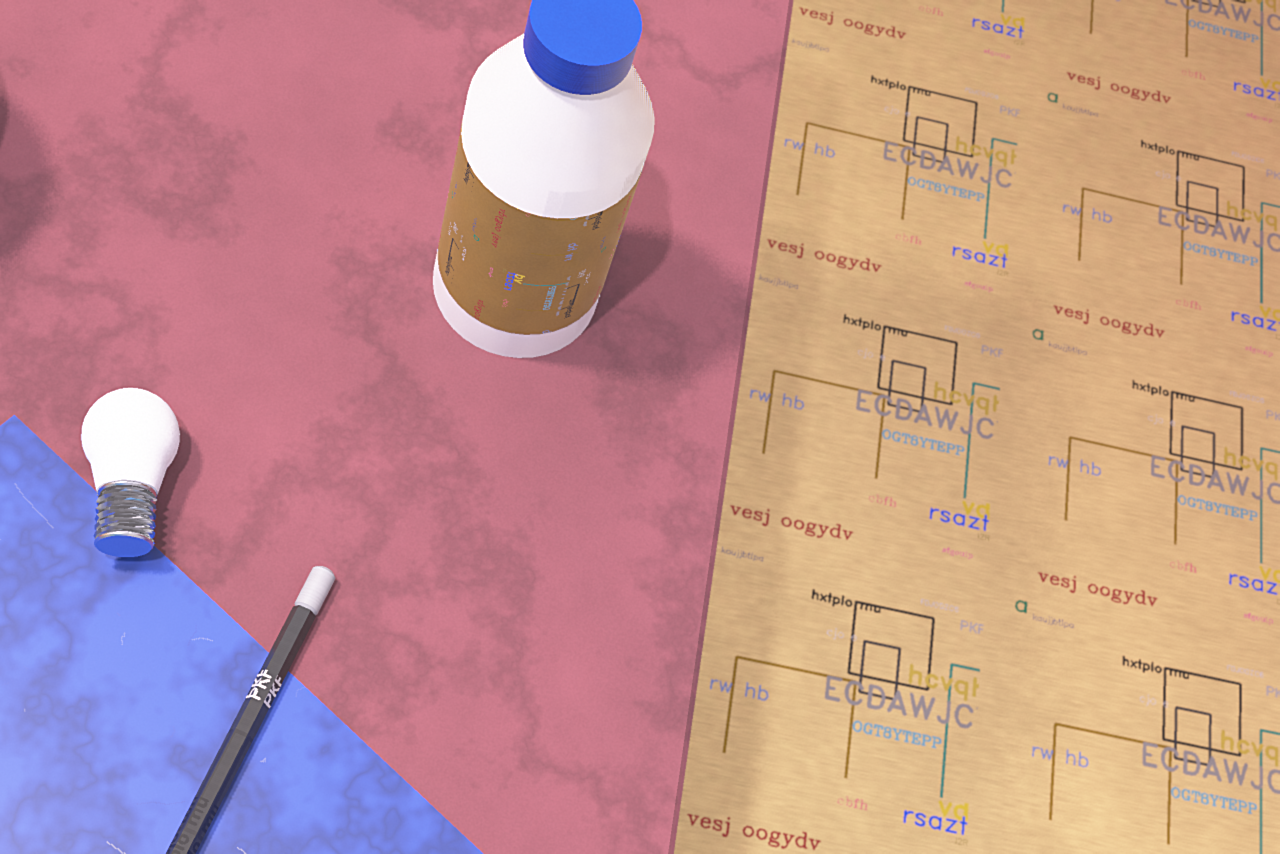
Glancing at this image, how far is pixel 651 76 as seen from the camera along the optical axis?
715 mm

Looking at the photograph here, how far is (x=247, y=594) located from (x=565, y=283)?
13.0cm

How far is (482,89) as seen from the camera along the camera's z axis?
22.58 inches

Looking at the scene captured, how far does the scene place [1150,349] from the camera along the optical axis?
64.09 inches

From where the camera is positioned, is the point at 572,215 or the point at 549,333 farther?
the point at 549,333

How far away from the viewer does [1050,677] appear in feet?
4.863

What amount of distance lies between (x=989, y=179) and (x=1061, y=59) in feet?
0.490

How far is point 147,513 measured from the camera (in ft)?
1.934

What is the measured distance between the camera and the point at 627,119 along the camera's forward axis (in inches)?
22.39

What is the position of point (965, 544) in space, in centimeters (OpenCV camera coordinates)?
(23.8, 8.6, 151.8)

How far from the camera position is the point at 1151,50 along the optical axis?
69.64 inches

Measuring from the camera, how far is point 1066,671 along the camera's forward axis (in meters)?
1.487

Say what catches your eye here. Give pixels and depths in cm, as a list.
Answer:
- bulb [128, 466]: 58.9 cm

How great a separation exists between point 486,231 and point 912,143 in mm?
1121

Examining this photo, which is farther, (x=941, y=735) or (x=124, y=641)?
(x=941, y=735)

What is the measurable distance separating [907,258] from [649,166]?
3.115 feet

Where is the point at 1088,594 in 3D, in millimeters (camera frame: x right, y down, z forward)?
(327, 122, 1518)

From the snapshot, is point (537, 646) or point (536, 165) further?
point (537, 646)
